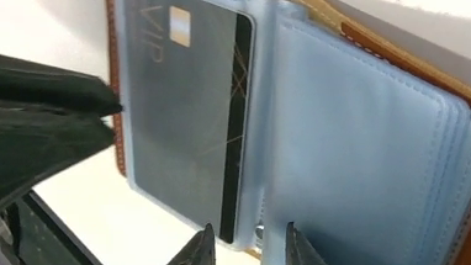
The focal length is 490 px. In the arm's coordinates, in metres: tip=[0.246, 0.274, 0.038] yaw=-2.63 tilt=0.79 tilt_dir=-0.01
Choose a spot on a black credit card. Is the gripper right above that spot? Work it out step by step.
Black credit card: pixel (188, 44)
Spot straight below the gripper: (273, 226)
Gap right in the picture ~ -0.033 m
Gap up in the picture ~ 0.054 m
Picture right, in the arm's axes = (cos(yaw), sin(yaw)) = (cos(-2.63), sin(-2.63)) = (-0.872, -0.490)
Picture up, in the arm's axes = (-sin(yaw), cos(yaw)) = (0.490, -0.872)
Move = gap right * picture right + gap up * picture up = -0.033 * (-0.872, -0.490) + 0.054 * (0.490, -0.872) = (0.055, -0.031) m
New position = tip + move = (0.246, 0.274) + (0.055, -0.031) = (0.301, 0.243) m
Distance to move = sqrt(0.055**2 + (-0.031)**2) = 0.063 m
Lined up (within 0.02 m)? 0.063 >= 0.02, so no
